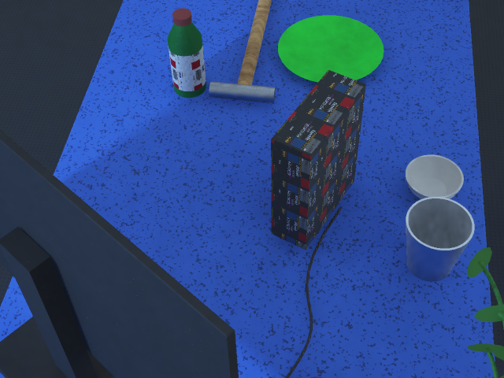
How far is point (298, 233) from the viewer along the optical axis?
3.531 ft

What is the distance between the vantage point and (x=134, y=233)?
112.3 cm

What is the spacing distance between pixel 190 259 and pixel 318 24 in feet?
1.823

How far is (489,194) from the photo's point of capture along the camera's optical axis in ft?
7.014

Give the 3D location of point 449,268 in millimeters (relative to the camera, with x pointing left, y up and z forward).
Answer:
(-268, -108, 1034)

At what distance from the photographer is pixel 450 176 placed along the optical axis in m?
1.161

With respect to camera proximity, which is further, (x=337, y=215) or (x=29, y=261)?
(x=337, y=215)

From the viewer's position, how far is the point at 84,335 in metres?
0.872

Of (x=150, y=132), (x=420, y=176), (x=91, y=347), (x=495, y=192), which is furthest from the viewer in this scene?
(x=495, y=192)

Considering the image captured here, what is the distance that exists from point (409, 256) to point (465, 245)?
8.7cm

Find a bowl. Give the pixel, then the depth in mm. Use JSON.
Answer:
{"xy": [434, 176], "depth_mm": 1173}

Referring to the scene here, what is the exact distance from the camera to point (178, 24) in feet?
3.954

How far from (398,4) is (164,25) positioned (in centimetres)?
44.7

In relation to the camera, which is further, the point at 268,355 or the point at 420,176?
the point at 420,176

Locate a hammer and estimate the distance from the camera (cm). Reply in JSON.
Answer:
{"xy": [249, 66], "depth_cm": 131.7}

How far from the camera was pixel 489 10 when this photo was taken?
2667mm

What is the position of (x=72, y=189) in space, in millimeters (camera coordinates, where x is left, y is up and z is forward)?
(277, -1, 1180)

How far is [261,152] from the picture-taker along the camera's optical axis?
122.1 cm

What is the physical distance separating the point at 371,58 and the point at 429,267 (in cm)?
46.4
